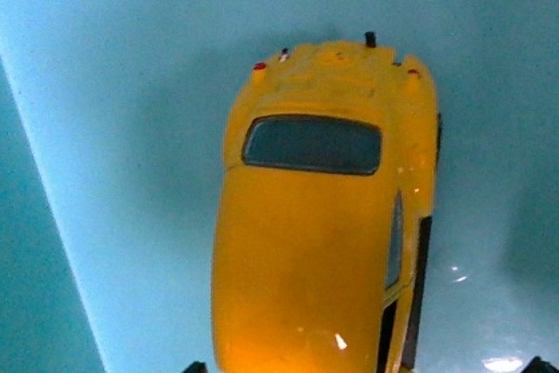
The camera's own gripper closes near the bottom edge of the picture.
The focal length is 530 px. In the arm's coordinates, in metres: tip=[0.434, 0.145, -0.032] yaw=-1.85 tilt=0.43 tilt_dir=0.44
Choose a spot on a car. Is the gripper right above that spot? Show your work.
Car: at (322, 233)
Where the gripper would land: (358, 366)
Gap right in the picture ~ -0.006 m
Gap up in the picture ~ 0.027 m
Picture right, in the arm's axes = (cos(yaw), sin(yaw)) = (cos(-1.85), sin(-1.85)) = (-0.276, -0.961)
Picture up, in the arm's axes = (-sin(yaw), cos(yaw)) = (0.961, -0.276)
Move = gap right * picture right + gap up * picture up = -0.006 * (-0.276, -0.961) + 0.027 * (0.961, -0.276) = (0.028, -0.002) m
Target = tip + move = (0.434, 0.145) + (0.028, -0.002) = (0.462, 0.143) m
Distance to move = sqrt(0.028**2 + (-0.002)**2) = 0.028 m
Lined up (within 0.02 m)? 0.028 >= 0.02, so no
